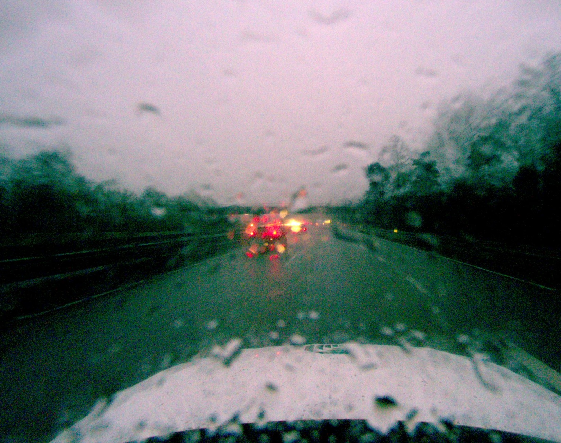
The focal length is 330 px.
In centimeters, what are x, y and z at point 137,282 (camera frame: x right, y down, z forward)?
(-387, 164, 972)

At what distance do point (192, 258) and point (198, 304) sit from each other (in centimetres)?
837

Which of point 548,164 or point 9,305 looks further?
point 548,164

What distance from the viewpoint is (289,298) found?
265 inches

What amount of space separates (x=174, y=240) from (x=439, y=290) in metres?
11.3

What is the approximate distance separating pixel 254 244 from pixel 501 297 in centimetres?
1104

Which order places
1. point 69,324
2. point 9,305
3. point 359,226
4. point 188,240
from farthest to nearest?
point 359,226 → point 188,240 → point 9,305 → point 69,324

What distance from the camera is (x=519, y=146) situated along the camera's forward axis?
2889 centimetres

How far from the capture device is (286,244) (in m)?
15.8

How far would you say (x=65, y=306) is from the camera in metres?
7.10

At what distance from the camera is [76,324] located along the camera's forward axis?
5807mm

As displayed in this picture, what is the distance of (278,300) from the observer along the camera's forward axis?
663 centimetres

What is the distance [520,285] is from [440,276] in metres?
1.98

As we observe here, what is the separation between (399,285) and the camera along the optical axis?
744 cm

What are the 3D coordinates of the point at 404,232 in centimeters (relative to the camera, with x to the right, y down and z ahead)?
(1123, 93, 2865)

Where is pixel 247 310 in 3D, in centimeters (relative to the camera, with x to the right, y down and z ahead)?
(-60, 163, 627)

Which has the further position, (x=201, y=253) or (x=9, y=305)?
(x=201, y=253)

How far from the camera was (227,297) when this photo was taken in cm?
698

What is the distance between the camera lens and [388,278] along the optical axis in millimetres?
8464

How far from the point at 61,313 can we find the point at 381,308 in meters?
5.72

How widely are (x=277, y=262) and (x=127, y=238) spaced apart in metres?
6.39

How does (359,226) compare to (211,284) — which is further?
(359,226)

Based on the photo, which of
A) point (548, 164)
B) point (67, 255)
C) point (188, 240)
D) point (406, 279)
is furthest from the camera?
point (548, 164)
